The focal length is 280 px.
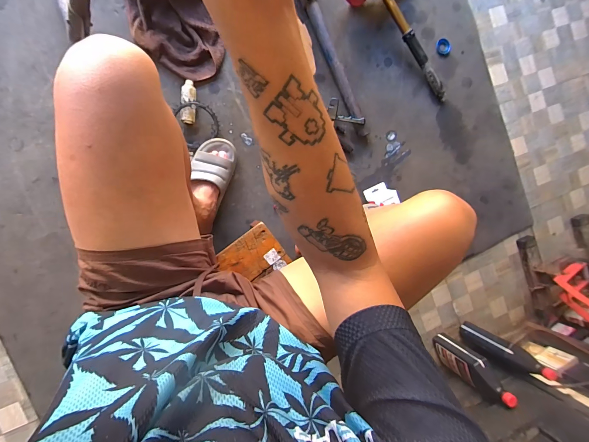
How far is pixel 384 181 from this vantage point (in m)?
0.937

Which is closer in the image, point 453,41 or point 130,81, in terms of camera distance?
point 130,81

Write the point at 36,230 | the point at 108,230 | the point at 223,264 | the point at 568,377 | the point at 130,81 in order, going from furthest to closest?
the point at 568,377 > the point at 36,230 > the point at 223,264 > the point at 108,230 > the point at 130,81

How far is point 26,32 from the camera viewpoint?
2.452ft

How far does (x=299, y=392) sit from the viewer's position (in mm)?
273

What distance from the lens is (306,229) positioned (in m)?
0.256

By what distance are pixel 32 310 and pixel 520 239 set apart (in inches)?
61.53

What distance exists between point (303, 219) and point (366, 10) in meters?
0.971

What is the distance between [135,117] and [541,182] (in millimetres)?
1263

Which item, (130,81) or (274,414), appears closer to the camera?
(274,414)

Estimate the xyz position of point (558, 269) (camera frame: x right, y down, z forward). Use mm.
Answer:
(913, 168, 965)

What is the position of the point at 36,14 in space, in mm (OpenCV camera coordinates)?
(-698, -557, 753)

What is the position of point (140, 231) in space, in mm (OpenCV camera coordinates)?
(-219, 15, 395)

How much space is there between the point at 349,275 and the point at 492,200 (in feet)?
3.266

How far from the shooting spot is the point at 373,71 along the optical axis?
3.002 ft

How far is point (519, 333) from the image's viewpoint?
1.024 m

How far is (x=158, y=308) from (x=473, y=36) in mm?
1232

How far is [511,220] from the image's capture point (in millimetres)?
1003

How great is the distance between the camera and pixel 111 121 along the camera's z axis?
33.6cm

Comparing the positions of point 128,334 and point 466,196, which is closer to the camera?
point 128,334

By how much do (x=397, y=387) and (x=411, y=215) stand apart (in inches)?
8.85

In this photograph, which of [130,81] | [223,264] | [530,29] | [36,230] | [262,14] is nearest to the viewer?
[262,14]

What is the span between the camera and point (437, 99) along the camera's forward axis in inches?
37.34
